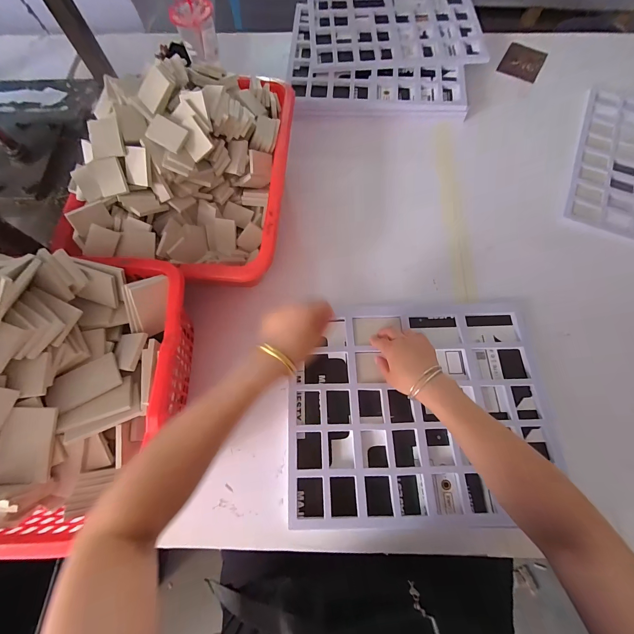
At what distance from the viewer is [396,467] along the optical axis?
0.469m

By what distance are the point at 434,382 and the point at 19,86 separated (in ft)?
3.505

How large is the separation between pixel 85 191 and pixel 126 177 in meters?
0.073

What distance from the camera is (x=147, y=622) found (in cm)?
22.7

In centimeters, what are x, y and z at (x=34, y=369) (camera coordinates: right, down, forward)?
(-35.3, 6.6, 37.7)

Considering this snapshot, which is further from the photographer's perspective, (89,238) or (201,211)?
(201,211)

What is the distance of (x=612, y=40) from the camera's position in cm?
71.4

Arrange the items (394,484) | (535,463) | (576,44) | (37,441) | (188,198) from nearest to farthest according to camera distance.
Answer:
1. (535,463)
2. (37,441)
3. (394,484)
4. (188,198)
5. (576,44)

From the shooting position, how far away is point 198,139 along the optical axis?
0.467 m

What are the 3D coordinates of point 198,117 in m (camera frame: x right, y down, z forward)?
(-0.181, -0.306, 0.462)

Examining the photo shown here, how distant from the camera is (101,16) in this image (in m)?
0.914

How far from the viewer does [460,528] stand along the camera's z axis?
0.449 m

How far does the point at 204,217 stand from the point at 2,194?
403 millimetres

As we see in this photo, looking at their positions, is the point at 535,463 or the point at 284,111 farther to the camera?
the point at 284,111

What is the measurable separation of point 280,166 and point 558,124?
0.698 metres

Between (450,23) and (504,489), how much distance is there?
3.340 ft

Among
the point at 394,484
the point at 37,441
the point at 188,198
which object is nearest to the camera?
the point at 37,441

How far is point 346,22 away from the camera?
756mm

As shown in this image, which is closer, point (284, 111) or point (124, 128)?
point (124, 128)

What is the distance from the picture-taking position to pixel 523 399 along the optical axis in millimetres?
511

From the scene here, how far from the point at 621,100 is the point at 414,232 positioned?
0.624 meters

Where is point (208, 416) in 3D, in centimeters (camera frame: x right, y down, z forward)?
(-11.2, 10.3, 31.3)

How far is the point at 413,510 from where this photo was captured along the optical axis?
454mm
